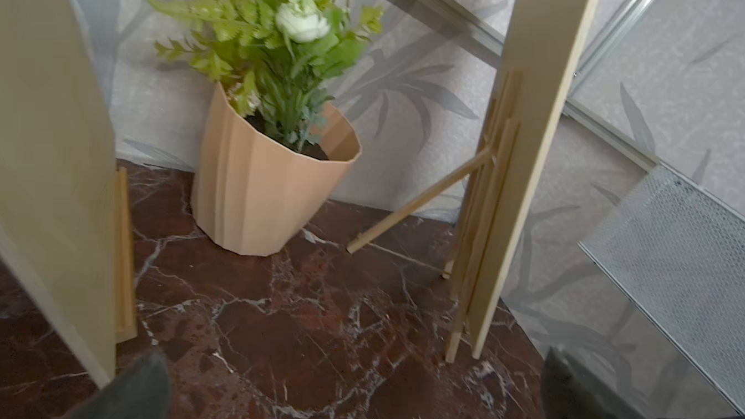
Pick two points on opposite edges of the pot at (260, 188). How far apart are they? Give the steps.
Physical size ~ 16.7 cm
Opposite edges: (199, 161), (334, 188)
Apparent size = sqrt((334 - 199)**2 + (188 - 161)**2) = 138 px
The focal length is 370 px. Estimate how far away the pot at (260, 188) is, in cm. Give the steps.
Depth = focal length * physical size / apparent size = 370 * 16.7 / 138 = 44.8 cm
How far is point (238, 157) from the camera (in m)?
0.416
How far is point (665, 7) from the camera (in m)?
0.718
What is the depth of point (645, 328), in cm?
64.8
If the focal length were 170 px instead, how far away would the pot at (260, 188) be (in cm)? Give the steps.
Depth = focal length * physical size / apparent size = 170 * 16.7 / 138 = 20.6 cm
